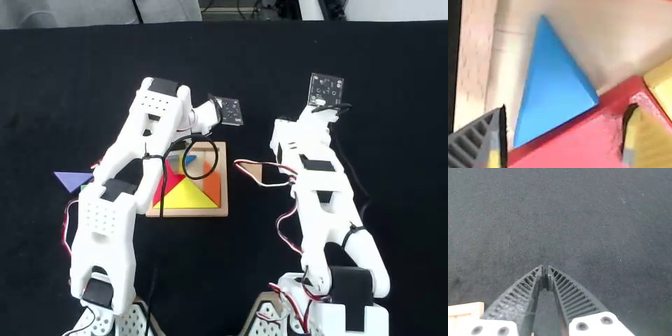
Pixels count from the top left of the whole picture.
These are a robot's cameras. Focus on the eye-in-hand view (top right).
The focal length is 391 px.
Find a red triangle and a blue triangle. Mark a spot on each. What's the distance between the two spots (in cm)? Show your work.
Red triangle: pixel (577, 160), depth ~ 13.6 cm
Blue triangle: pixel (552, 83), depth ~ 12.4 cm
Offset in the image plane ~ 2.9 cm
Depth offset = 13.6 - 12.4 = 1.2 cm
Straight-line distance = sqrt(offset in the image plane**2 + depth offset**2) = sqrt(2.9**2 + 1.2**2) = 3.1 cm
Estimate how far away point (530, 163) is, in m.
0.138
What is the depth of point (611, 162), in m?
0.136
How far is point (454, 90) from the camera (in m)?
0.135
